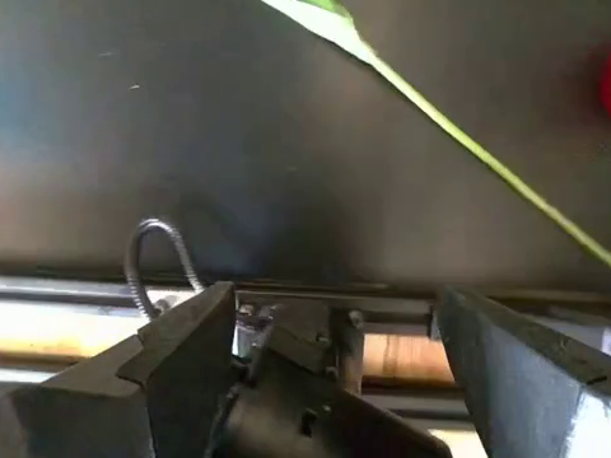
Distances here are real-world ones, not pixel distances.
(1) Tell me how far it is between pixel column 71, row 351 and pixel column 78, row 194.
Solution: The estimated distance from pixel column 78, row 194 to pixel column 71, row 351 is 9.3 cm.
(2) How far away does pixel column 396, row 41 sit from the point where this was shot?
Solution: From the viewpoint of this photo, pixel column 396, row 41 is 20.9 cm away.
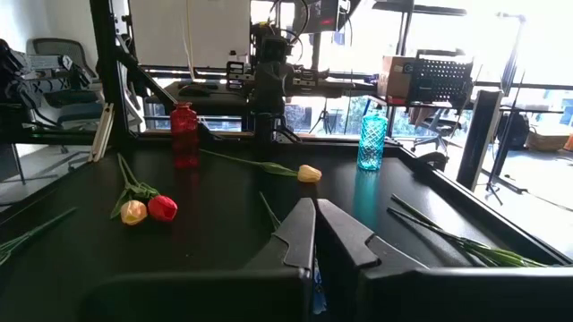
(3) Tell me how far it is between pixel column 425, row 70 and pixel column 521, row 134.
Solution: The estimated distance from pixel column 521, row 134 to pixel column 425, row 70 is 228.1 cm.
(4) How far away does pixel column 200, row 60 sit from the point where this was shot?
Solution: From the viewpoint of this photo, pixel column 200, row 60 is 305.4 cm away.
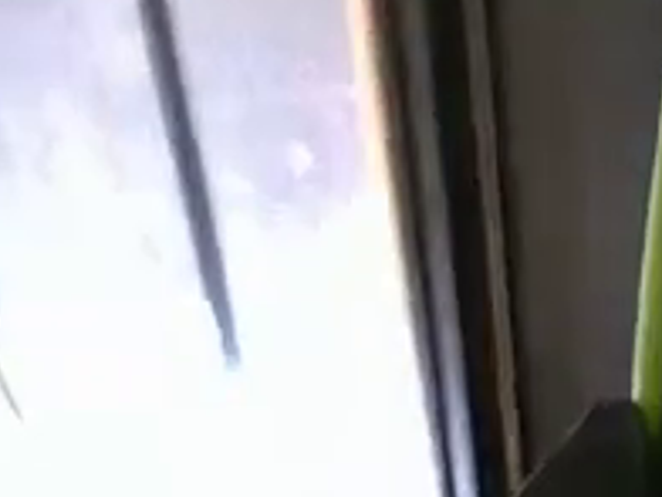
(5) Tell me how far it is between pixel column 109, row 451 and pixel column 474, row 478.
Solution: The estimated distance from pixel column 474, row 478 to pixel column 109, row 451 is 245.3 cm.
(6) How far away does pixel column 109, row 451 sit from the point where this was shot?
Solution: From the viewpoint of this photo, pixel column 109, row 451 is 270.9 cm away.
